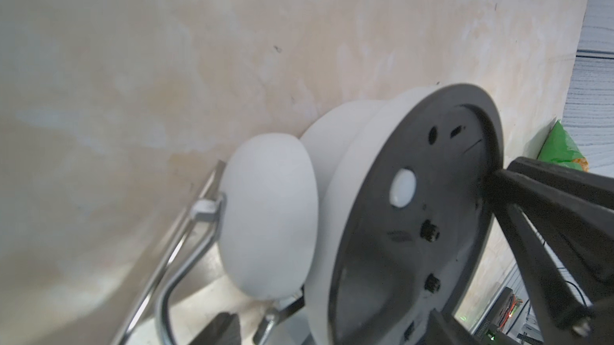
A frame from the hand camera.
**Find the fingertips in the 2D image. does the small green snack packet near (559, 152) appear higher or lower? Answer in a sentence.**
The small green snack packet near (559, 152) is higher in the 2D image.

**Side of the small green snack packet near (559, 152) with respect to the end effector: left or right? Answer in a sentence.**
Measured against the claw, the small green snack packet near (559, 152) lies right.

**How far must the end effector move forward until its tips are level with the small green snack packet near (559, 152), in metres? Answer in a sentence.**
For the fingertips to be even with the small green snack packet near (559, 152), the arm must advance 0.248 metres.

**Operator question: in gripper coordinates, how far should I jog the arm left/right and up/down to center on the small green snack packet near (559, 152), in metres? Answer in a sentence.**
The sideways and vertical offset from the gripper's axis to the small green snack packet near (559, 152) is 0.301 metres right and 0.047 metres down.

